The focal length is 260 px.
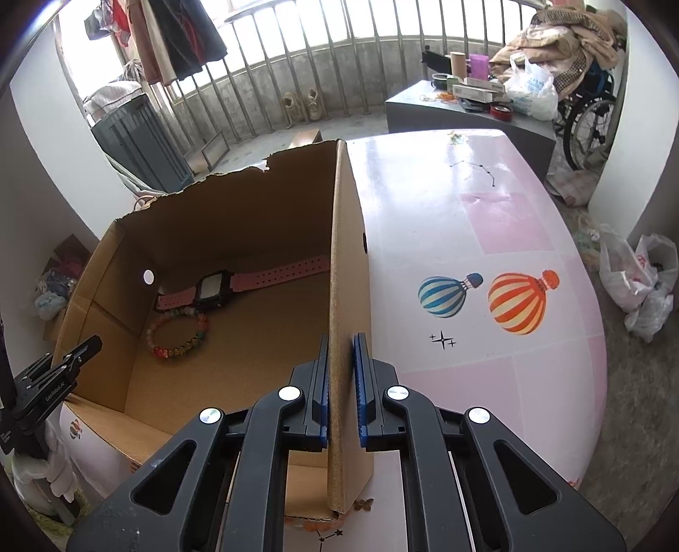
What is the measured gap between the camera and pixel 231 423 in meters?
0.07

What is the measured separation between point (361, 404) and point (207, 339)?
0.21m

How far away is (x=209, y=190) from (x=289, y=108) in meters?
1.81

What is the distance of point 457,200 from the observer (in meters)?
0.27

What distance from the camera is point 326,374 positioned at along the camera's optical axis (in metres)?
0.09

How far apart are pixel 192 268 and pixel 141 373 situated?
0.484ft

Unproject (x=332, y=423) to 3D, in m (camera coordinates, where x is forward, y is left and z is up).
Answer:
(0.075, 0.005, -0.046)

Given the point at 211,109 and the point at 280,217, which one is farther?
the point at 211,109

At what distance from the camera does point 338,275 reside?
110 millimetres

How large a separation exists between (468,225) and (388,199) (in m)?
0.10

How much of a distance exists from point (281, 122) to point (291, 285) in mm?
1903

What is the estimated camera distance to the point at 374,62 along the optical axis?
127.0 cm

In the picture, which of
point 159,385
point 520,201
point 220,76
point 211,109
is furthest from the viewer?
point 211,109

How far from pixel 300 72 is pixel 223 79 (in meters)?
0.58

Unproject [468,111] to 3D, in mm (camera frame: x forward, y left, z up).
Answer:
(577, -349, 484)

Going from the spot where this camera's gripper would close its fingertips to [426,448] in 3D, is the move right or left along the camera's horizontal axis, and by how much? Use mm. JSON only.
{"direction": "right", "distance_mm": 19}

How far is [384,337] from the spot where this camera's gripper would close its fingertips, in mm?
78

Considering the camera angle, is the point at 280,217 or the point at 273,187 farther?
the point at 280,217

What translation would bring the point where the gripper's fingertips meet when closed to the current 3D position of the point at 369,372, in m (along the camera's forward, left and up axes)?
(-0.041, -0.007, 0.004)

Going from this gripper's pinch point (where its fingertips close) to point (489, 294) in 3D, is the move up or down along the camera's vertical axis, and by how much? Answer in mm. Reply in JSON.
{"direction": "up", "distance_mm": 24}

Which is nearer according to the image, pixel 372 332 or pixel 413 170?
pixel 372 332

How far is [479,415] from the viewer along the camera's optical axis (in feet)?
0.20

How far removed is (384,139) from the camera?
37.7 centimetres

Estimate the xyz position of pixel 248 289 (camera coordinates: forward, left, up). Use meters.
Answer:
(0.250, 0.099, -0.009)

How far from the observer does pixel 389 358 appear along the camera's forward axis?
0.628 ft

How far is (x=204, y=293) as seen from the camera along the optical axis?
0.25 m

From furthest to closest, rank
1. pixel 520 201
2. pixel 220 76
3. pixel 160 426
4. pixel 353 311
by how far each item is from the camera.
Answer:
pixel 220 76 → pixel 520 201 → pixel 160 426 → pixel 353 311
